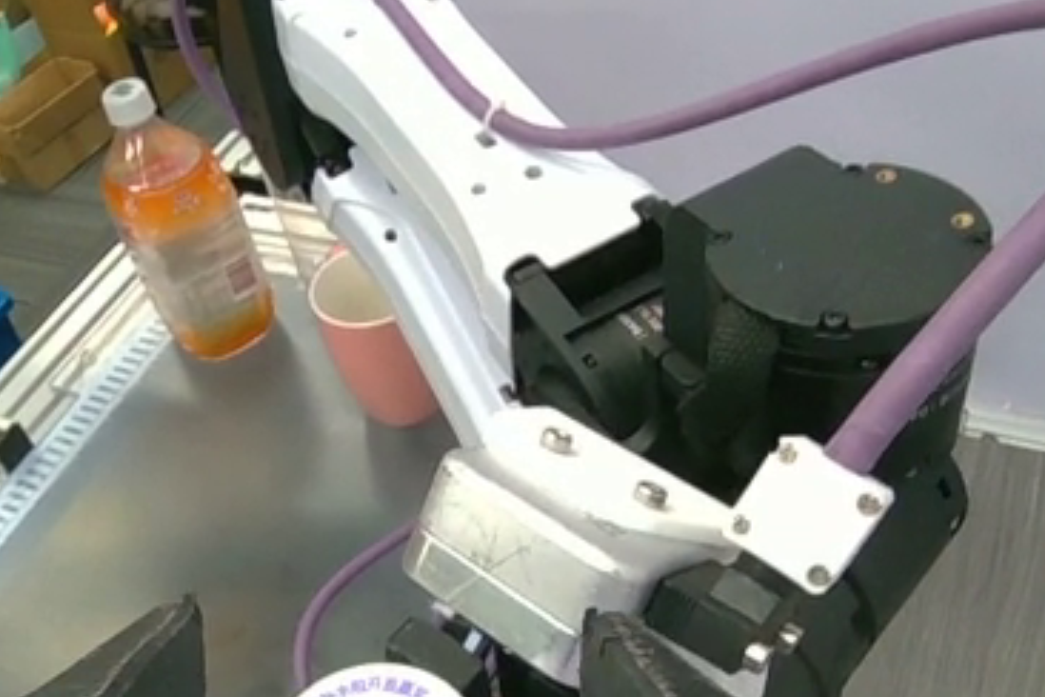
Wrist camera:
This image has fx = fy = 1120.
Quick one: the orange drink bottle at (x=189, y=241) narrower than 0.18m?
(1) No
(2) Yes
2
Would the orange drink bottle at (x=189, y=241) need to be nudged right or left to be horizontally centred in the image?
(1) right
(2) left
1
